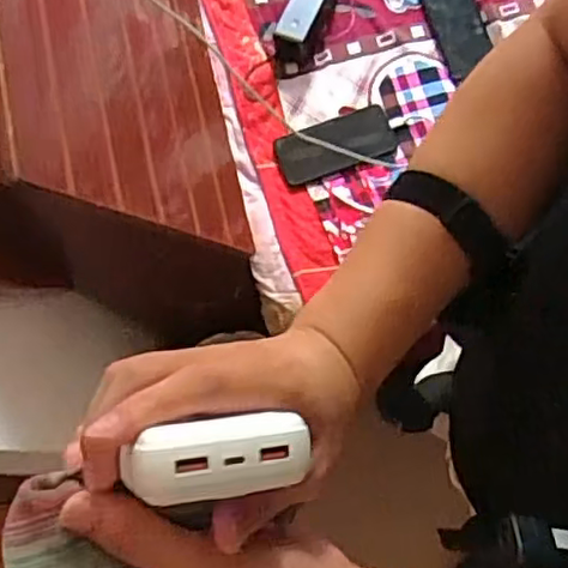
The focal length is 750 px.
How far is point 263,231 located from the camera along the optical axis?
40.02 inches

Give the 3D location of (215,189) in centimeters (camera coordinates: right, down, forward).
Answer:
(-8.9, -12.6, 101.9)

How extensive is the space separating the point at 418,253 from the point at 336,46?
0.771 meters

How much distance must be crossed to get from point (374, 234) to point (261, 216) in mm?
625

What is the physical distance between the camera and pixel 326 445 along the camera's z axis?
355mm

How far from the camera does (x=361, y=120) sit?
1.057m

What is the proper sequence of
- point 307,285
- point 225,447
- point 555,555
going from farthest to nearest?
1. point 307,285
2. point 555,555
3. point 225,447

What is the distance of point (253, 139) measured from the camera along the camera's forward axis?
1057 millimetres

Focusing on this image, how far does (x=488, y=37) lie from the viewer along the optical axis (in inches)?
42.69

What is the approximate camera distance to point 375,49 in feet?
3.580

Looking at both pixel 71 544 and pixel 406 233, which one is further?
pixel 406 233

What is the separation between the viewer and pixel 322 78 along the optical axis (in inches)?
42.06

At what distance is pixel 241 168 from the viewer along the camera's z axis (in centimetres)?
108.3

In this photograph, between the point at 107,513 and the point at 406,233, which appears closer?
the point at 107,513

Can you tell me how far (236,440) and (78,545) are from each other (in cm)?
9.7

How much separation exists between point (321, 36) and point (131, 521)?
0.897 meters

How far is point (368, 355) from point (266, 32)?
807 mm

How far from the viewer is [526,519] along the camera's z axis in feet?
1.256

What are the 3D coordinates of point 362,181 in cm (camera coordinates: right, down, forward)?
(10.9, -14.1, 102.1)

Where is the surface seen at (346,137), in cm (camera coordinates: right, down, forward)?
(9.0, -20.6, 104.5)

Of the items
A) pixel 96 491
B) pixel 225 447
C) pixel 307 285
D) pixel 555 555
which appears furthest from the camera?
pixel 307 285

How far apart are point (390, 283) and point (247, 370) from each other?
0.107 metres

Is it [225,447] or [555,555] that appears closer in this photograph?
[225,447]
